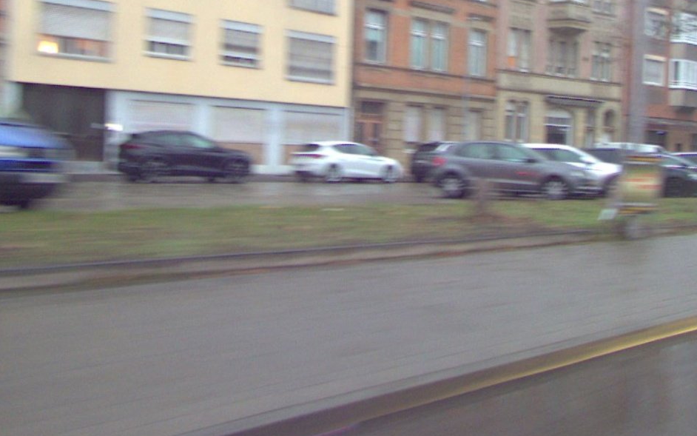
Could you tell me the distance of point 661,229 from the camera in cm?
1214

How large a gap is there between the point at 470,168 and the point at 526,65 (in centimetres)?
2119

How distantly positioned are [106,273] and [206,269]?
38.8 inches

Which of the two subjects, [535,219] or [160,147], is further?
[160,147]

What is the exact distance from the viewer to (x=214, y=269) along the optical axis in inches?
279

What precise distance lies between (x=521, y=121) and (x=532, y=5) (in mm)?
5646

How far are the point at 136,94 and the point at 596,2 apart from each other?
88.2 feet

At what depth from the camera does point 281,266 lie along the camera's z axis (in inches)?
295

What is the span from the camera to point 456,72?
34.2 m

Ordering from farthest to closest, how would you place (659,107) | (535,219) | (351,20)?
(659,107), (351,20), (535,219)

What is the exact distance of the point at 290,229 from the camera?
28.4 ft

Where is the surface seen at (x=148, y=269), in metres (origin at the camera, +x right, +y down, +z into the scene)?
(-1.83, 0.46, 6.64)

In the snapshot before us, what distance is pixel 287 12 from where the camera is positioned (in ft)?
90.7

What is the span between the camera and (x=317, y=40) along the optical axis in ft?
94.5

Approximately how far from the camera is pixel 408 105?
32.6 metres

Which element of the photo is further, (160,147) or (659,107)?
(659,107)

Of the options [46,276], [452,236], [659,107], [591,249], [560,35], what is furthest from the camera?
[659,107]

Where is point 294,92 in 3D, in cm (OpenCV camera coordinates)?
(-209, -471, 2826)

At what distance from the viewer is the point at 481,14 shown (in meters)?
34.9

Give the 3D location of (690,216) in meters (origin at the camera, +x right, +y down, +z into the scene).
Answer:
(6.03, -0.05, 13.51)

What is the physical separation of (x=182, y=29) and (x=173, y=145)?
19.6 ft

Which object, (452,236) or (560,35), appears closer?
(452,236)

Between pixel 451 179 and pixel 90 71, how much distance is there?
40.2ft
